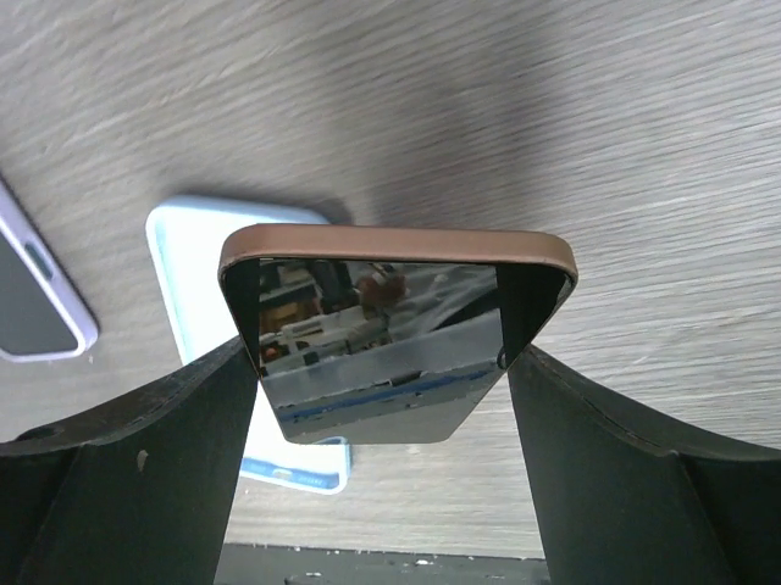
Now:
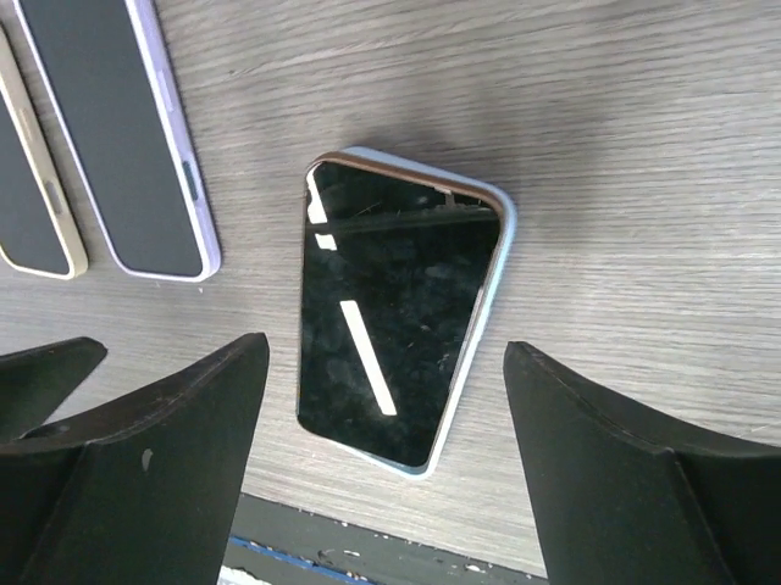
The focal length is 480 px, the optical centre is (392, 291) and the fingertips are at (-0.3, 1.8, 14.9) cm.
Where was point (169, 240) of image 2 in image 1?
[35, 322]
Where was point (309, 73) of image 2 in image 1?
[112, 139]
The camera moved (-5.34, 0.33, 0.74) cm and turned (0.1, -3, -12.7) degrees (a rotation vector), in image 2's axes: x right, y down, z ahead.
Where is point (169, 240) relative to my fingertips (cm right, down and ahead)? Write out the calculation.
In image 1: (35, 322)
Lens distortion: small
Corrected for the turn = (35, 322) rotated by (-0.1, 3, 12.7) degrees = (74, 248)
Shift in x = 74 - 169 = -95 px
Pixels from centre = 74 - 392 = -318 px
Depth = (focal length · move right - pixels from centre · move ahead) / shift = (480 · (-5.34) - (-318) · 0.74) / (-95) = (-2563.2 - (-235.32)) / (-95) = -2327.88 / (-95) = 24.5 cm
Right of the camera ≈ -11.5 cm
Down from the camera ≈ -2.6 cm
From the fingertips = (right, down, depth) - fingertips = (-11.5, -2.6, 24.5) - (-0.3, 1.8, 14.9) = (-11.2, -4.4, 9.6) cm
Would the fingertips close on that exact spot? no
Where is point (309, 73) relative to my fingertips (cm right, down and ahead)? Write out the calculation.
In image 1: (112, 139)
Lens distortion: small
Corrected for the turn = (112, 139) rotated by (-0.1, 3, 12.7) degrees = (183, 90)
Shift in x = 183 - 309 = -126 px
Pixels from centre = 183 - 392 = -209 px
Depth = (focal length · move right - pixels from centre · move ahead) / shift = (480 · (-5.34) - (-209) · 0.74) / (-126) = (-2563.2 - (-154.66)) / (-126) = -2408.54 / (-126) = 19.1 cm
Right of the camera = (x - centre x) · depth / focal length = (309 - 392) · 19.1 / 480 = -3.3 cm
Down from the camera = (y - centre y) · depth / focal length = (73 - 291) · 19.1 / 480 = -8.7 cm
From the fingertips = (right, down, depth) - fingertips = (-3.3, -8.7, 19.1) - (-0.3, 1.8, 14.9) = (-3.0, -10.5, 4.2) cm
Would the fingertips close on that exact spot? no
